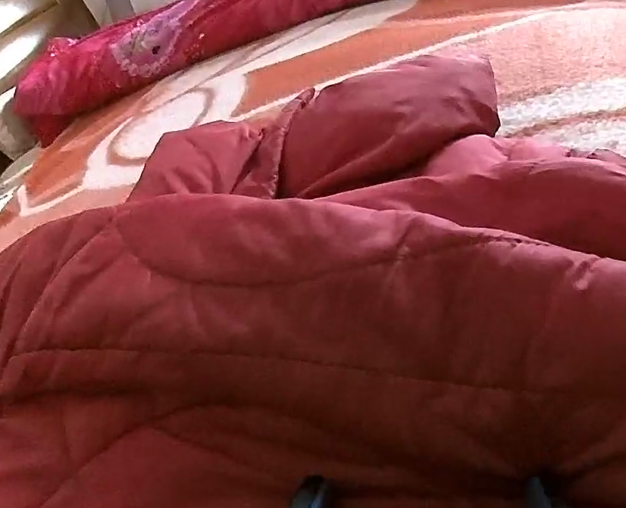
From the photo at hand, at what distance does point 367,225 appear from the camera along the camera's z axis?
12.0cm

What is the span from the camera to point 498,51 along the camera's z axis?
395 mm

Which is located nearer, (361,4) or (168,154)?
(168,154)

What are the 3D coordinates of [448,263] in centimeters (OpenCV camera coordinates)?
(3.1, 0.2, 10.4)

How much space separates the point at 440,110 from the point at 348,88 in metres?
0.06

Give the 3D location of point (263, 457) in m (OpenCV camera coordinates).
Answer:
(-0.015, 0.053, 0.116)

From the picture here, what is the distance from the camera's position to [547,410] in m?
0.09

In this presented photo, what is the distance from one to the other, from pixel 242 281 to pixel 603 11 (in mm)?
566

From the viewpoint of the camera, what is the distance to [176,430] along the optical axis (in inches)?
4.99

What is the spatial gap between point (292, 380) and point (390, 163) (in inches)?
5.78

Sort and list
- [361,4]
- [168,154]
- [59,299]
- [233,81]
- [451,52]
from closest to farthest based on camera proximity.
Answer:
[59,299] < [168,154] < [451,52] < [233,81] < [361,4]

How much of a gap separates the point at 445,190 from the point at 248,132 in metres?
0.22

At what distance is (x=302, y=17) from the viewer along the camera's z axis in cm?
78.0

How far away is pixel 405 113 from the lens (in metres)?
0.24

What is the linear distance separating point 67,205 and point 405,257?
581mm

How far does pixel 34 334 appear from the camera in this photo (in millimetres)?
150

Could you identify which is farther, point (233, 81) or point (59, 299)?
point (233, 81)

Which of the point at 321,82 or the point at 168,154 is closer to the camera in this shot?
the point at 168,154

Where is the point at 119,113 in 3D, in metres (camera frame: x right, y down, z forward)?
(-0.386, -0.287, 0.835)

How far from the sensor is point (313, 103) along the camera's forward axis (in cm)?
28.0

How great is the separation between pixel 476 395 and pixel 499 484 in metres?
0.03

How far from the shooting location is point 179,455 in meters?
0.12

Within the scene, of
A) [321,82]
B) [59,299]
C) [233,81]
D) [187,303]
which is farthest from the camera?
[233,81]
